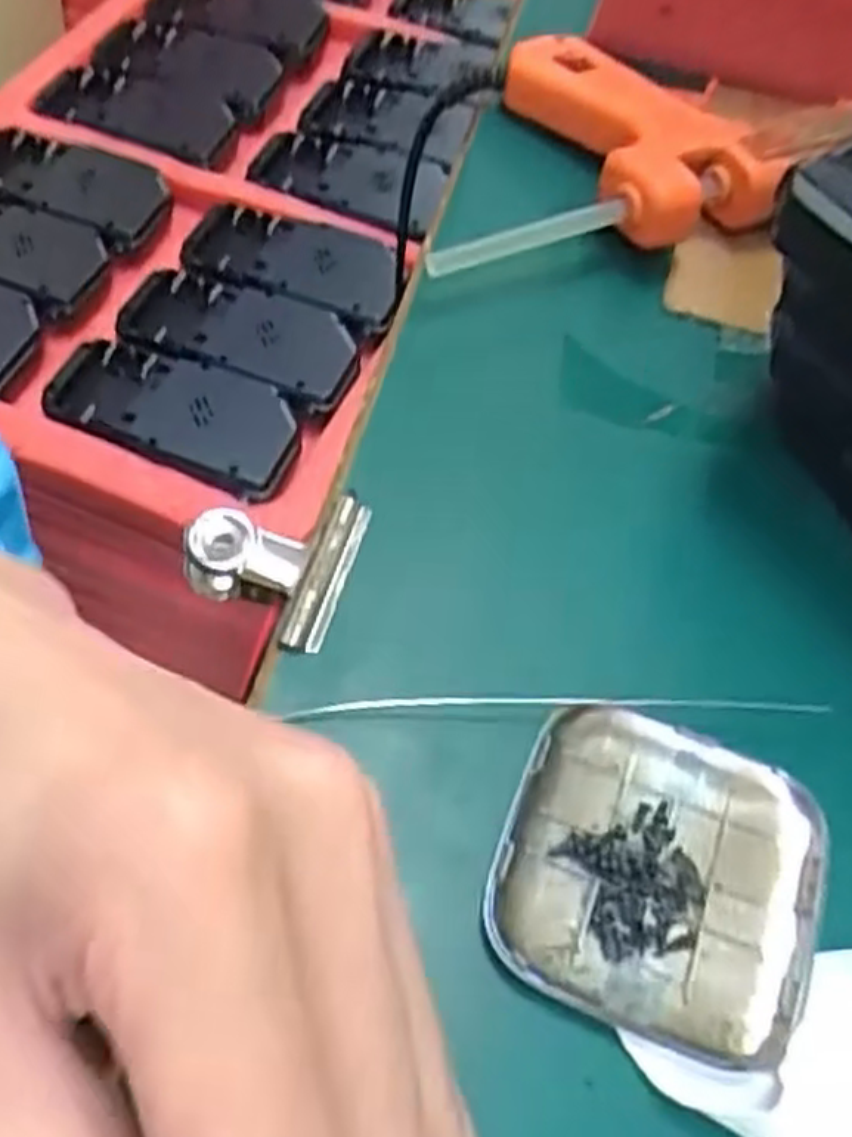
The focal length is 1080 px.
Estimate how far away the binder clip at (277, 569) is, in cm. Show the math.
Endpoints: (182, 538), (364, 538)
Real size ≈ 5.0 cm
Size in the image = 364 - 182 = 182 px
Distance from the camera = focal length × real size / size in the image = 1080 × 5.0 / 182 = 29.7 cm
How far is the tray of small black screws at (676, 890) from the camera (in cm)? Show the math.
Endpoints: (505, 822), (817, 946)
Real size ≈ 7.6 cm
Size in the image = √((817 - 505)² + (946 - 822)²) = 336 px
Distance from the camera = focal length × real size / size in the image = 1080 × 7.6 / 336 = 24.4 cm
